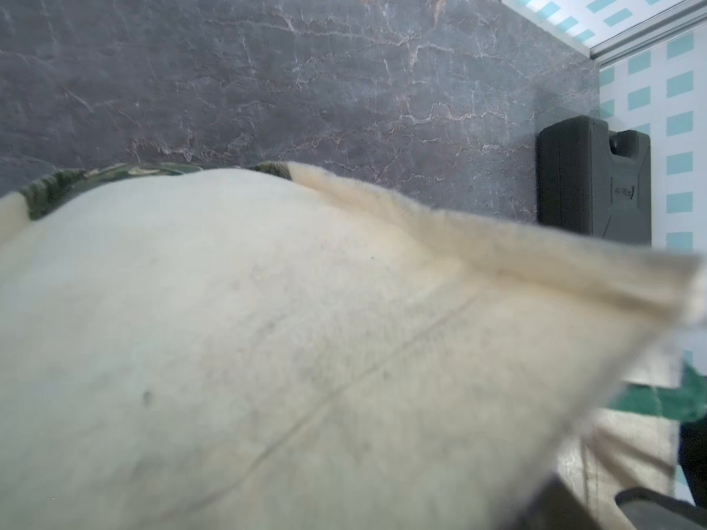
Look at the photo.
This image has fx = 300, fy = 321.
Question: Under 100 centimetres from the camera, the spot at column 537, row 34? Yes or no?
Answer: Yes

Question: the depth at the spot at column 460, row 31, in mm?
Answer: Approximately 403 millimetres

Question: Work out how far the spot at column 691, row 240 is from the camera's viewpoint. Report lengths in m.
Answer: Approximately 0.543 metres

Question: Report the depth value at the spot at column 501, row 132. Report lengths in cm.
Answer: Approximately 46.0 centimetres

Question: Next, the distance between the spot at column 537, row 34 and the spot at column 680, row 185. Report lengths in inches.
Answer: Approximately 14.5 inches

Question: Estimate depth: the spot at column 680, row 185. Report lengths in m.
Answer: Approximately 0.551 metres

